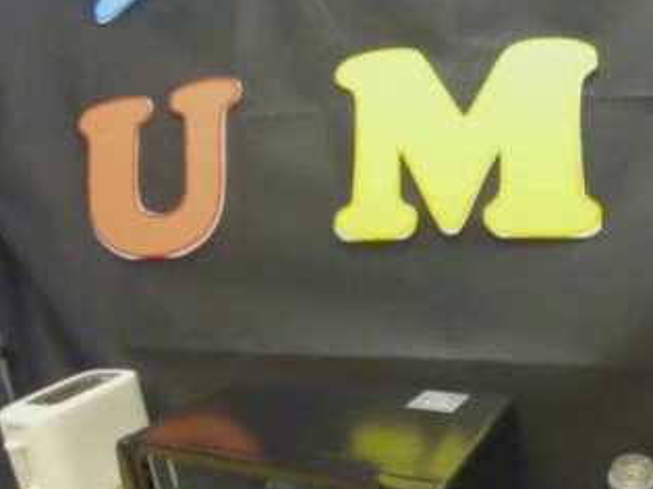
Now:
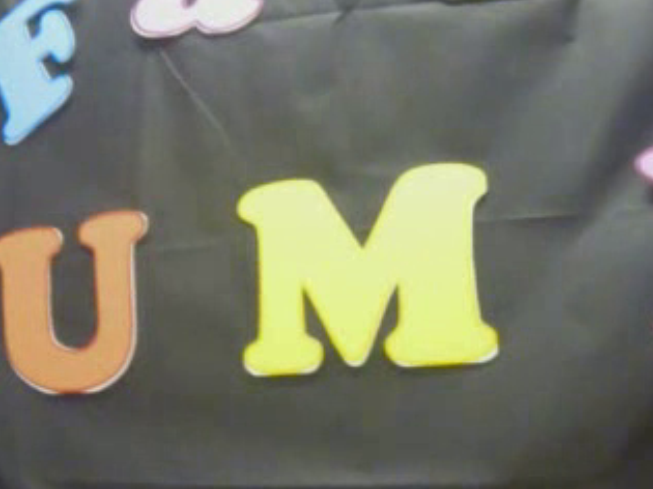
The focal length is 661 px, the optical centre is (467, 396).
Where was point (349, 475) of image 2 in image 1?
[437, 348]
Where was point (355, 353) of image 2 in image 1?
[451, 220]
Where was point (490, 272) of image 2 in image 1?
[597, 146]
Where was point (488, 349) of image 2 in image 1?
[591, 224]
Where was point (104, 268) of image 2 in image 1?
[194, 134]
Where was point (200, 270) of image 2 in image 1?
[293, 136]
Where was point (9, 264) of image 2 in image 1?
[97, 133]
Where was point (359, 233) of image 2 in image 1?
[461, 101]
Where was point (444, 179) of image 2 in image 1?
[553, 52]
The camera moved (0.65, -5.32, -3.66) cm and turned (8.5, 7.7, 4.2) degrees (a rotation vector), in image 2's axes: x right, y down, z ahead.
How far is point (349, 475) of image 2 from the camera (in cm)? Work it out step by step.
Match in image 1: (437, 348)
Lens distortion: too large to triangulate
Depth ≈ 89.6 cm
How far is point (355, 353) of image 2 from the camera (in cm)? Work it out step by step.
Match in image 1: (451, 220)
Lens distortion: too large to triangulate
Depth ≈ 87.6 cm
